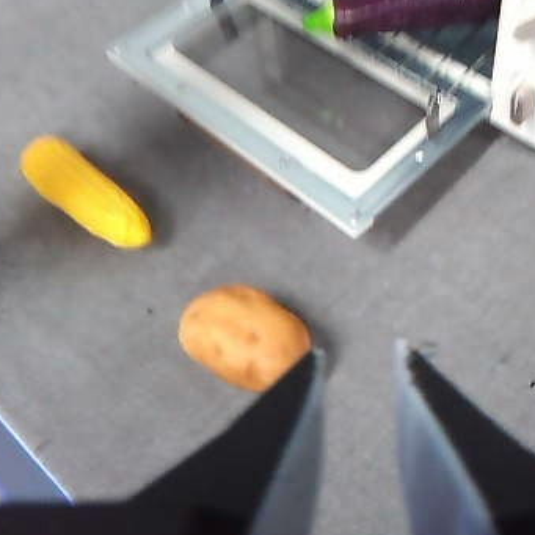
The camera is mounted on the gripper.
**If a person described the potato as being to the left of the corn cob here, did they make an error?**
Yes.

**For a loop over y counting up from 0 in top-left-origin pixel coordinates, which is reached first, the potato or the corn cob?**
The corn cob.

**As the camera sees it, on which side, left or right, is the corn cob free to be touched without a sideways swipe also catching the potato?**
Left.

